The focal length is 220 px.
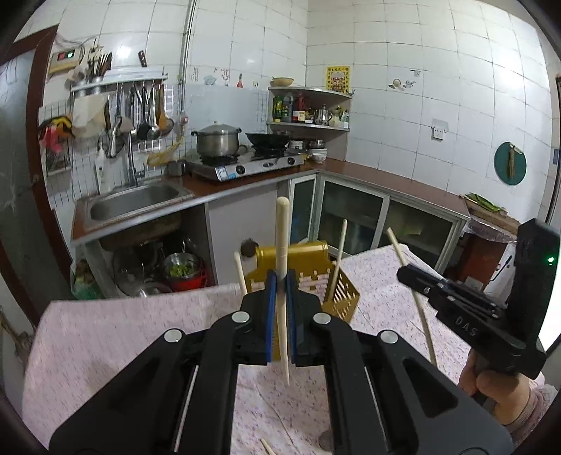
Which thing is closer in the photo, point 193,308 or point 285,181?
point 193,308

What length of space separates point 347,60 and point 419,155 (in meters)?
1.101

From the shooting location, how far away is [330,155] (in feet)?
6.668

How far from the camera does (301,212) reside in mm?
1560

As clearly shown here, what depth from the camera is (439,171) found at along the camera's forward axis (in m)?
1.379

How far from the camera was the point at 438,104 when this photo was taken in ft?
3.889

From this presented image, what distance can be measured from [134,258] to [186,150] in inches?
30.62

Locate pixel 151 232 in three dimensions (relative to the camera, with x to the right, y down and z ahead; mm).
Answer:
(-567, 44, 833)

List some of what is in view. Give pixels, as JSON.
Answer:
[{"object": "chopstick", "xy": [282, 238]}, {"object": "pink-clothed table", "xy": [105, 332]}, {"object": "yellow slotted basket", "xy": [341, 297]}]

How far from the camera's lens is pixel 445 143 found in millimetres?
1268

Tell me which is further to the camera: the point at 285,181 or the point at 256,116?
the point at 256,116

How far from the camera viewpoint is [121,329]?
291mm

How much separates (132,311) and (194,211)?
0.736 m

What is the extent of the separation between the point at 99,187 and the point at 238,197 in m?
0.833

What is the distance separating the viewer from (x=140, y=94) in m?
0.864

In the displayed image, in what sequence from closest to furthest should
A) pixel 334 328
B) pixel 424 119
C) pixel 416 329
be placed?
pixel 334 328, pixel 416 329, pixel 424 119

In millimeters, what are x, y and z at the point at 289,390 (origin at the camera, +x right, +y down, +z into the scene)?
(14, 243, 245)

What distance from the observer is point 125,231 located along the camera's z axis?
0.735 metres
